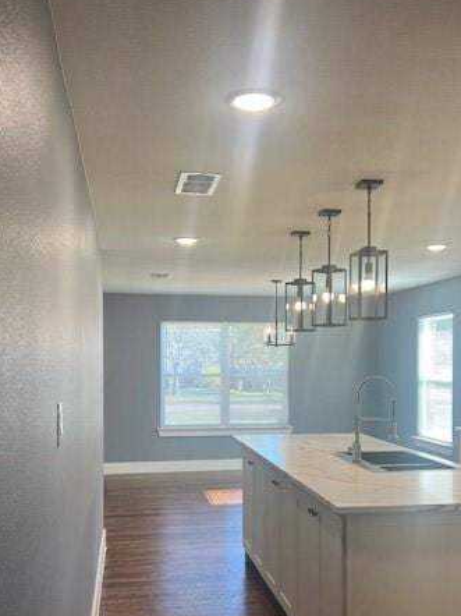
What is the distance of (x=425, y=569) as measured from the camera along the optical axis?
273cm

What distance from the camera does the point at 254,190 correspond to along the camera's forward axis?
10.9ft

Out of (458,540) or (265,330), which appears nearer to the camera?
(458,540)

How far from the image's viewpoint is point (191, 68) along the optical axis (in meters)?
1.95

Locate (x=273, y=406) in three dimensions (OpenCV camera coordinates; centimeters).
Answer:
(58, 133, 923)

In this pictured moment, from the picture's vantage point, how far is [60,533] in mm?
1819

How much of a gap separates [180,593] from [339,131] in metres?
3.06

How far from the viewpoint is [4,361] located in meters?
1.01

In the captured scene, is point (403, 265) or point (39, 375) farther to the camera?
point (403, 265)

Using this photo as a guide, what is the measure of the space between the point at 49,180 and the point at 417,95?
117 cm

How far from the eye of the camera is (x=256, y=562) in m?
4.50

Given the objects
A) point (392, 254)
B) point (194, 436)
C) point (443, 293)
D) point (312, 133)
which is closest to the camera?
point (312, 133)

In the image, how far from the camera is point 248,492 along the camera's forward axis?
4805mm

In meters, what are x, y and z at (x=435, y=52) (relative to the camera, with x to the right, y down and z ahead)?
(0.53, -0.66, 1.84)

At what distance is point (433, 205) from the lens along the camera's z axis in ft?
11.9

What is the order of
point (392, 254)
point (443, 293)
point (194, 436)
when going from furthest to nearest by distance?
1. point (194, 436)
2. point (443, 293)
3. point (392, 254)

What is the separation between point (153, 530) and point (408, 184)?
3.90m

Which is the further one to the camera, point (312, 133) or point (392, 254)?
point (392, 254)

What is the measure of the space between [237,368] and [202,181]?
6152 mm

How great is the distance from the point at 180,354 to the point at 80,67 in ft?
23.7

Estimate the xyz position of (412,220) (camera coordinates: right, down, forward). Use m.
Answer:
(1.05, -0.50, 4.01)

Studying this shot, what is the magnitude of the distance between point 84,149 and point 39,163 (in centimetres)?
129

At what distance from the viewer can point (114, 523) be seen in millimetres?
6107
